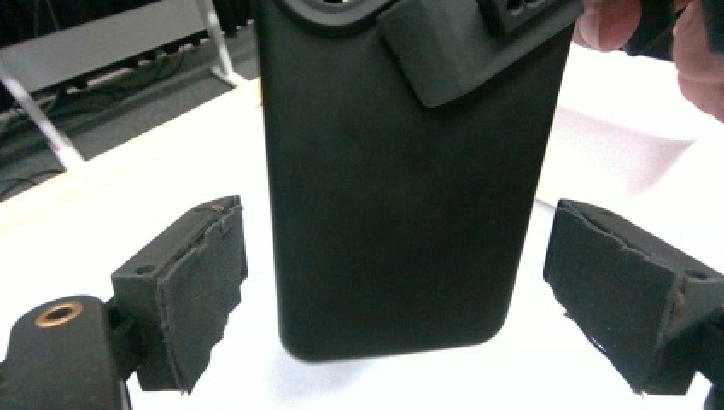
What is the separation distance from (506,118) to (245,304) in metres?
0.230

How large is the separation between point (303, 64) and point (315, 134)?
0.014 m

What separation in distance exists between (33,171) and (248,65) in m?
1.038

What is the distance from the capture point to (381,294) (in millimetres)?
91

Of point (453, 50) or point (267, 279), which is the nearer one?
point (453, 50)

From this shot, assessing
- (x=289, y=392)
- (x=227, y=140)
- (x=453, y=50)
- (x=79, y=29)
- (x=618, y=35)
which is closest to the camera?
(x=453, y=50)

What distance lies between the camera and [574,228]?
0.299 feet

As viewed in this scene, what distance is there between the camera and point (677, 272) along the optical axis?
0.066 meters

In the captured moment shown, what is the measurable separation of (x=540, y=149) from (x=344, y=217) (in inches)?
1.88

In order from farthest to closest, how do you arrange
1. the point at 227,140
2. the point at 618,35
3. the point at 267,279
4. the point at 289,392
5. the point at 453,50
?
the point at 227,140 > the point at 267,279 > the point at 289,392 > the point at 618,35 > the point at 453,50

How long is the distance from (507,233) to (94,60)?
1.753m

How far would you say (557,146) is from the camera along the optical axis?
0.874 feet

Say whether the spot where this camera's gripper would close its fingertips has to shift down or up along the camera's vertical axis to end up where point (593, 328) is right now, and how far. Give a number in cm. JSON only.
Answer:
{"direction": "down", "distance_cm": 2.1}

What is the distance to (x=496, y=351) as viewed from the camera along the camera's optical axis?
23.0 centimetres

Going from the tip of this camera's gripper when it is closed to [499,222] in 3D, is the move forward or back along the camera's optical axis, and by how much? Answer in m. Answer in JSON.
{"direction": "back", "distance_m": 0.026}

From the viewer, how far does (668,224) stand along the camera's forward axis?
0.293m

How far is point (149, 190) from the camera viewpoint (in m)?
0.347

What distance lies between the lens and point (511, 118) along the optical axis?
0.263 ft

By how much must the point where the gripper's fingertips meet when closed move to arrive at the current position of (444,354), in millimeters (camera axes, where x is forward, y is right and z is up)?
(117, 42, -85)

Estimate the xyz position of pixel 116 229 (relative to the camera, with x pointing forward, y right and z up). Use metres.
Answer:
(0.314, -0.209, -0.021)

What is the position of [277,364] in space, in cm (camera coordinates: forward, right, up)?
(23.0, -5.3, -9.9)

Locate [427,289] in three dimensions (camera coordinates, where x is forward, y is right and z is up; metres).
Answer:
(0.092, 0.016, -0.021)

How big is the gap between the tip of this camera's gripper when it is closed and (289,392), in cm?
15.6

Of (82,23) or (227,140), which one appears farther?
(82,23)

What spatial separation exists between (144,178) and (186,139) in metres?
0.094

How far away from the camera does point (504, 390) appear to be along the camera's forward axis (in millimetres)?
214

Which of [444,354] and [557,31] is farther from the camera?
[444,354]
